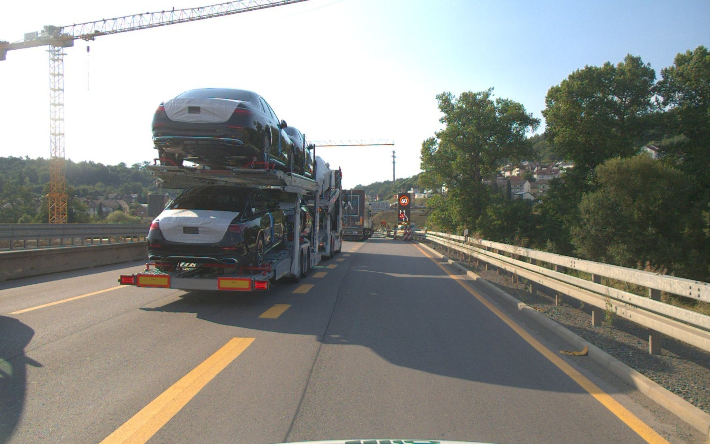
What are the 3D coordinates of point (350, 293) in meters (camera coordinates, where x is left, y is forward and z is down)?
(0.23, 12.48, 1.49)

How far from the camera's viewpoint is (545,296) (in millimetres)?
12297

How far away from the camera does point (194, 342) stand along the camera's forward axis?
24.0 feet

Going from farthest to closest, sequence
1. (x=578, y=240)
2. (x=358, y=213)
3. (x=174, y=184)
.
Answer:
(x=578, y=240), (x=358, y=213), (x=174, y=184)

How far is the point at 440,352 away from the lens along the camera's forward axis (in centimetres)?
707

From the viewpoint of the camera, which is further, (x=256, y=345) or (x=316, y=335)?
(x=316, y=335)

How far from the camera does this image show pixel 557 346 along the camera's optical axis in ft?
24.4

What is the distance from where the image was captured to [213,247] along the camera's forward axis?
9643 millimetres

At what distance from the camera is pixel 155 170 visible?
35.1ft

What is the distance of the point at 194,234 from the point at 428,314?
399 centimetres

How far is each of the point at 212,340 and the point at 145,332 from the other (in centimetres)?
102

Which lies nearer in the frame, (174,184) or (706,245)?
(174,184)

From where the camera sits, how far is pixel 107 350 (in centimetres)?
672

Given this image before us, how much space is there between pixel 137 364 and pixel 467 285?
9.58 m

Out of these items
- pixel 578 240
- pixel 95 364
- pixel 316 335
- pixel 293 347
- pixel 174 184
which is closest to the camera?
pixel 95 364

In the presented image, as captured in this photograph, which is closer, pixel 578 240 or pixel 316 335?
pixel 316 335

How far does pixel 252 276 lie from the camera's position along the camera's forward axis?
10.3 m

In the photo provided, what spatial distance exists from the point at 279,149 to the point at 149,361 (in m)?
6.38

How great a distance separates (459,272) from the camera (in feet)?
60.1

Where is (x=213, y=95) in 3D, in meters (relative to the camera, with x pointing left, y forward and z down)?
(2.45, 9.90, -1.95)

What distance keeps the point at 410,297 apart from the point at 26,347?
7.05 m

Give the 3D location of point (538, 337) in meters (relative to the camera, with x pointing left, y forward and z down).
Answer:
(-2.40, 8.06, 1.53)

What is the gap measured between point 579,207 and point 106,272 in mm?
70836
